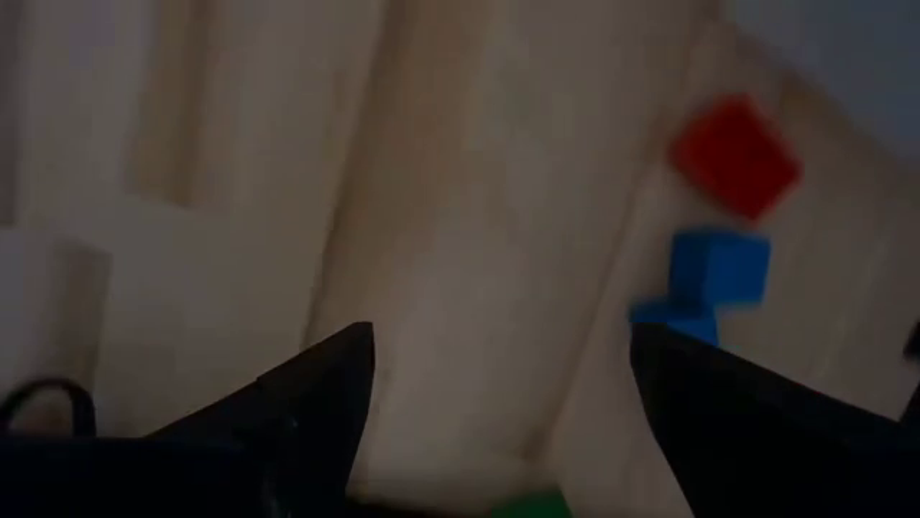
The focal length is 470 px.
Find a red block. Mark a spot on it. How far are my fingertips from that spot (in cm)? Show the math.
Where the fingertips would meet: at (506, 345), depth ≈ 11.0 cm
Red block: at (729, 153), depth ≈ 20.8 cm
Forward = object depth - fingertip depth = 20.8 - 11.0 = 9.8 cm
Right of the fingertips ≈ 11.0 cm
Down from the fingertips ≈ -6.9 cm
Distance = sqrt(forward^2 + right^2 + down^2) = sqrt(9.8^2 + 11.0^2 + (-6.9)^2) = 16.3 cm
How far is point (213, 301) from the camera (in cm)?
22.2
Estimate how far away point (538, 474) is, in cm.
26.1
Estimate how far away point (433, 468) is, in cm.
25.4
